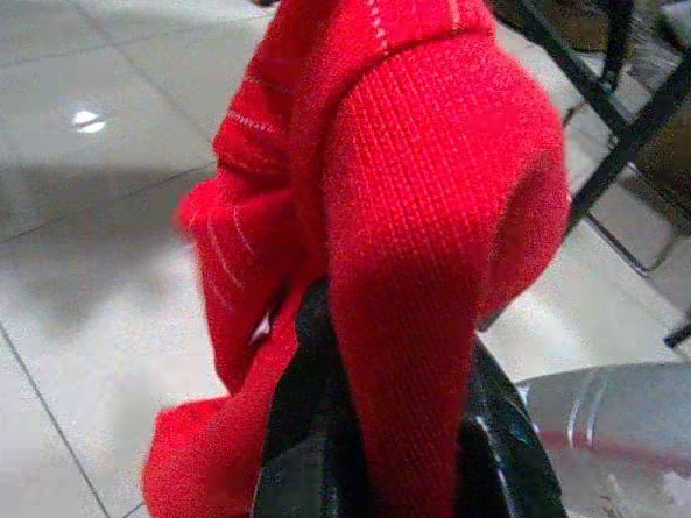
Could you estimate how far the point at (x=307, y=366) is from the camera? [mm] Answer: 69 mm
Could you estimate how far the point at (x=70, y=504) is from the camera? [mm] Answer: 638 mm
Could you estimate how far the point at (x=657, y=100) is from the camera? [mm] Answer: 666 mm
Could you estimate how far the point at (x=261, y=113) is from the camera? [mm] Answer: 97 mm
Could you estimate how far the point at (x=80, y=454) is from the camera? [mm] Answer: 677 mm
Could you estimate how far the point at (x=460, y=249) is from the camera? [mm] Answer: 53 mm
